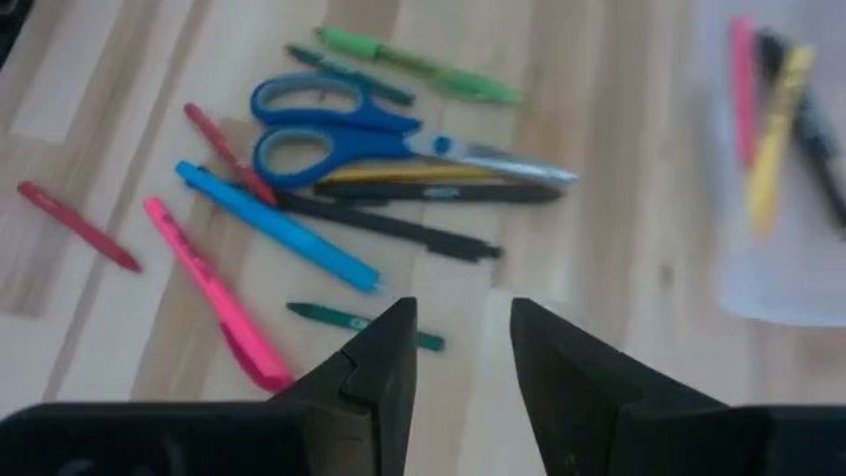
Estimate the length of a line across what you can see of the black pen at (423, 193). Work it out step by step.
Physical size: about 14.3 cm
Edge pixels: (315, 193), (562, 193)
Apparent size = 562 - 315 = 247 px
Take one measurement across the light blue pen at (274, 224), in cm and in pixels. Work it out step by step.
Physical size: about 13.5 cm
Edge pixels: (176, 165), (380, 287)
Apparent size = sqrt((380 - 176)^2 + (287 - 165)^2) = 238 px
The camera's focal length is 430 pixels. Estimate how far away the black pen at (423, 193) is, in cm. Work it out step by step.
Distance from the camera = focal length * physical size / apparent size = 430 * 14.3 / 247 = 24.9 cm
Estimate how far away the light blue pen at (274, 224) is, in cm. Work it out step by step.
Distance from the camera = focal length * physical size / apparent size = 430 * 13.5 / 238 = 24.4 cm
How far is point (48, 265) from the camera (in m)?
0.237
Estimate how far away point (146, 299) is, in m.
0.235
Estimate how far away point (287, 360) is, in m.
0.230
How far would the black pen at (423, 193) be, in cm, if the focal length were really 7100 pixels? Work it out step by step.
Distance from the camera = focal length * physical size / apparent size = 7100 * 14.3 / 247 = 411.1 cm
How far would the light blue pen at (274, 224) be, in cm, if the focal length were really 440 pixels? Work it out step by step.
Distance from the camera = focal length * physical size / apparent size = 440 * 13.5 / 238 = 25.0 cm
